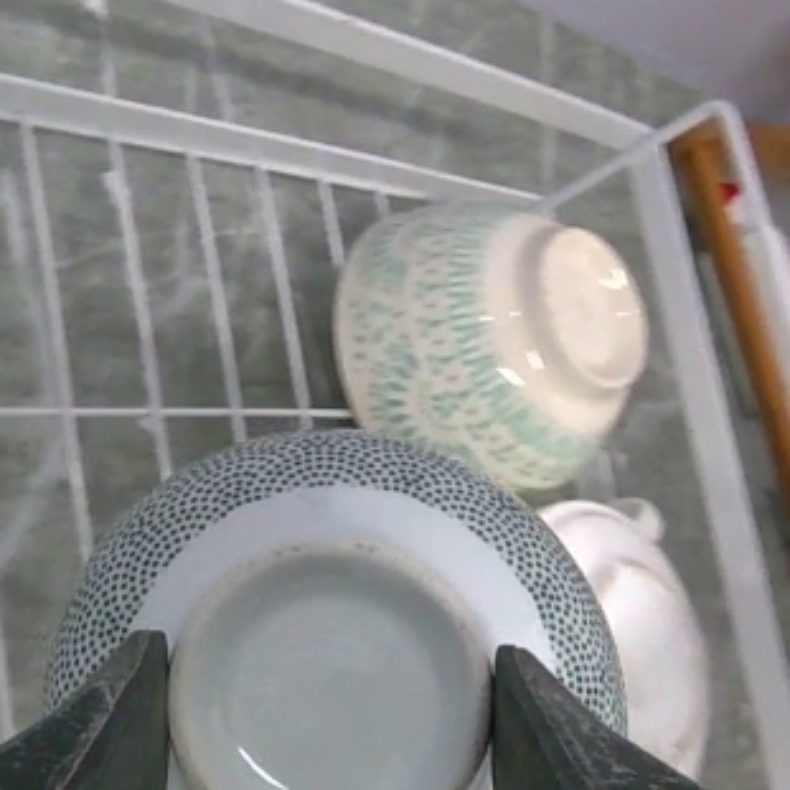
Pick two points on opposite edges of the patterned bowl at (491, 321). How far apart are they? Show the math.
Actual size ≈ 9.8 cm
Opposite edges: (344, 274), (626, 392)
Size in the image = √((626 − 344)² + (392 − 274)²) = 306 px
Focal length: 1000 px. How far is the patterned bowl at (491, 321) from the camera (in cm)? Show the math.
Distance from the camera = focal length × actual size ÷ size in the image = 1000 × 9.8 ÷ 306 = 32.0 cm
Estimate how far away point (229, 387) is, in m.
0.351
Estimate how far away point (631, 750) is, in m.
0.101
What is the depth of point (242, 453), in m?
0.164
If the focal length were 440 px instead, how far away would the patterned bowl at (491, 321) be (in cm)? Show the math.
Distance from the camera = focal length × actual size ÷ size in the image = 440 × 9.8 ÷ 306 = 14.1 cm
